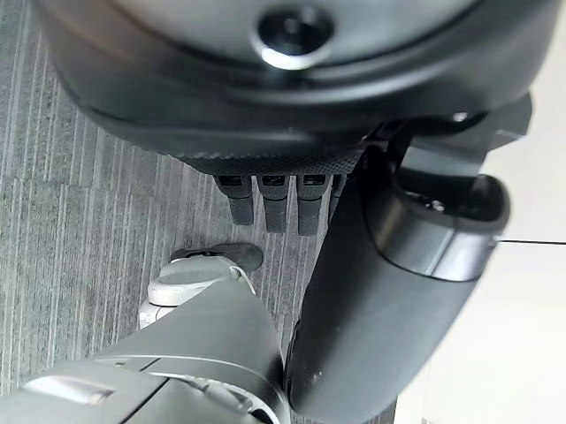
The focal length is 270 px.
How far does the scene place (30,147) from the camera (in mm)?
470

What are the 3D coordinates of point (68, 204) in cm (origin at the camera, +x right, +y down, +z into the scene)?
(-41.4, -3.4, 49.2)

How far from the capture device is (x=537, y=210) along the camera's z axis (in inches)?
16.18

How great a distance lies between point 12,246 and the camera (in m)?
0.47

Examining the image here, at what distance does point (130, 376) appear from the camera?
0.10m

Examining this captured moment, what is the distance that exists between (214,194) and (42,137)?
30.7 centimetres

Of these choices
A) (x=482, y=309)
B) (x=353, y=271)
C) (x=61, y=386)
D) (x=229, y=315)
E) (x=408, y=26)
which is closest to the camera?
(x=408, y=26)

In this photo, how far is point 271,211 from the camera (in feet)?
0.57

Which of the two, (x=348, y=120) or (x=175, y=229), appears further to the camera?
(x=175, y=229)

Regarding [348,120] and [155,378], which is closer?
[348,120]

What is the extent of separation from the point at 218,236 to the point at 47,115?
365 mm

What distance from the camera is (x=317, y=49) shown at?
4.5 centimetres

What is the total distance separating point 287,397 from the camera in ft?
0.36

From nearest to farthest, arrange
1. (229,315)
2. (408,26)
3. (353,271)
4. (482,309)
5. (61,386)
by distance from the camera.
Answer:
(408,26) < (353,271) < (61,386) < (229,315) < (482,309)

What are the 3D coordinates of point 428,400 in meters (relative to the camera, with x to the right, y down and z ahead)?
(0.279, 0.371, 0.561)

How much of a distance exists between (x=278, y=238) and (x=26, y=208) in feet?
1.49

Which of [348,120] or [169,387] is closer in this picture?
[348,120]

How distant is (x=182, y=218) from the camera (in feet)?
1.77

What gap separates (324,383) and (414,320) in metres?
0.04

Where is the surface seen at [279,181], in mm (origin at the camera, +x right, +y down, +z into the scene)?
(-8, -22, 139)

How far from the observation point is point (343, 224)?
66mm

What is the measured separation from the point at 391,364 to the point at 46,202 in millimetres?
632

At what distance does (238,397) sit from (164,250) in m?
0.50
